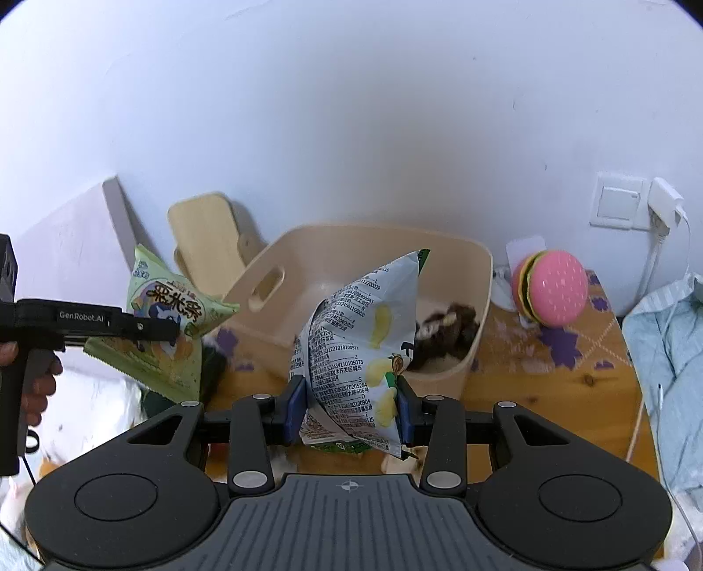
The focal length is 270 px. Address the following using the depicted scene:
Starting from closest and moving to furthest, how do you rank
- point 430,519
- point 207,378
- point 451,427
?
1. point 430,519
2. point 451,427
3. point 207,378

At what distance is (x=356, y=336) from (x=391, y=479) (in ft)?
0.233

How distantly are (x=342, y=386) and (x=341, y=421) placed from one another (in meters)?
0.018

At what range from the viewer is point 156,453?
5.2cm

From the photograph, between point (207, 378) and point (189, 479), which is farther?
point (207, 378)

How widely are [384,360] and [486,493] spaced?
76mm

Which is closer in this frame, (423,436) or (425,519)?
(425,519)

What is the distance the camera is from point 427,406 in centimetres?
9.1

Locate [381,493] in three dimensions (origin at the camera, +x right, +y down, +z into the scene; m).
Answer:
(0.007, 0.046, 0.049)

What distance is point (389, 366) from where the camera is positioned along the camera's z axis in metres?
0.115

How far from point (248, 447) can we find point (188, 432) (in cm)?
2.2

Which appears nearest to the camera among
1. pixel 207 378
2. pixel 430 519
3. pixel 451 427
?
pixel 430 519

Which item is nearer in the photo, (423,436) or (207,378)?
(423,436)

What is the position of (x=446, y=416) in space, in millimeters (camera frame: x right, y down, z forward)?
(32, 41, 80)

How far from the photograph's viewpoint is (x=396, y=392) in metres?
0.110

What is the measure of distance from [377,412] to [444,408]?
3.1 centimetres

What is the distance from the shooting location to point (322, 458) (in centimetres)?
26.6

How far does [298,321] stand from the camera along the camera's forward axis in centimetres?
41.2

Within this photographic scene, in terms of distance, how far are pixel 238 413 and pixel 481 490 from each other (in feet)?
0.251

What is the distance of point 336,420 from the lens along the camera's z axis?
0.113 meters

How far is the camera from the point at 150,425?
64 mm

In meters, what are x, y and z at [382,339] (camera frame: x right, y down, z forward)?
(0.015, 0.021, 0.121)

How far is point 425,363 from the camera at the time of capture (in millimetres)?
305
